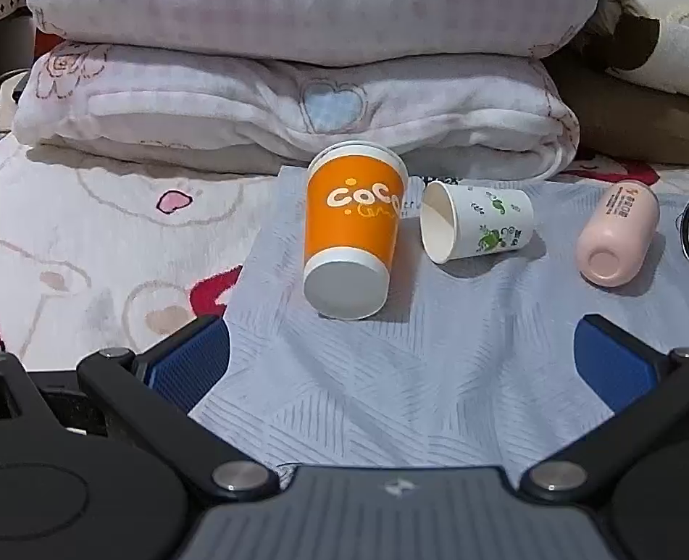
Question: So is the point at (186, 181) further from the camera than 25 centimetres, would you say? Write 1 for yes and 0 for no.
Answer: 1

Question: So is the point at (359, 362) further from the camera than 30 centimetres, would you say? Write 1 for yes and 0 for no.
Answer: 1

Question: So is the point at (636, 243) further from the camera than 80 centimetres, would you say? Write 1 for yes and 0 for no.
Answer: 0

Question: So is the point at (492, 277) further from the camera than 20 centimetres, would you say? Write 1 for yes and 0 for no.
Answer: 1

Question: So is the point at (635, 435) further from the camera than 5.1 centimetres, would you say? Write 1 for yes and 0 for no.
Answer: 1

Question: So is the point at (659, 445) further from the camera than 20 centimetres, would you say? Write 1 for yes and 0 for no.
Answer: 0

